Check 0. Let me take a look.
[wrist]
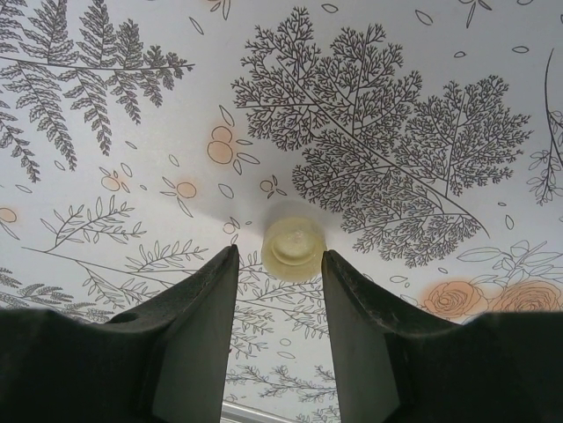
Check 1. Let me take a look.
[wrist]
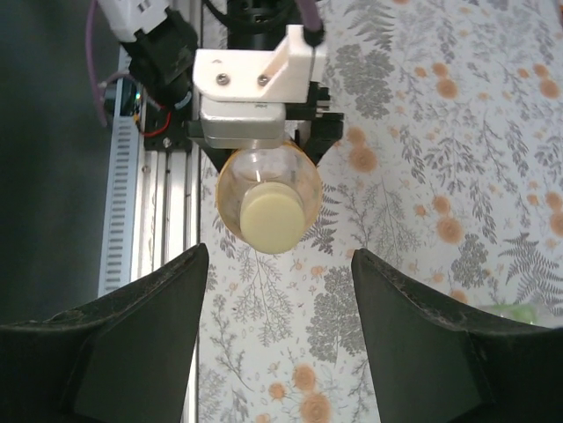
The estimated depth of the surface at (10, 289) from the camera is 0.448 m.
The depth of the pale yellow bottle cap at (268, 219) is 0.155 m.
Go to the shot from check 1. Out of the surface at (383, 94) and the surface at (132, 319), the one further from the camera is the surface at (383, 94).
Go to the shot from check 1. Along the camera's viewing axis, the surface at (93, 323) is 0.068 m out.
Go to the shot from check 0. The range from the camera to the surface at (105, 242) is 0.169 m.
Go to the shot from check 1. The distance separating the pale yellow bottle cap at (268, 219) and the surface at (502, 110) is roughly 0.634 m.
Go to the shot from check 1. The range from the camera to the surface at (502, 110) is 0.613 m.
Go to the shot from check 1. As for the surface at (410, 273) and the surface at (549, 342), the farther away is the surface at (410, 273).
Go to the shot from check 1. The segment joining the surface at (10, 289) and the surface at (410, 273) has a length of 0.548 m.
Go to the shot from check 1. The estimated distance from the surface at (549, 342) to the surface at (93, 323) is 0.076 m.
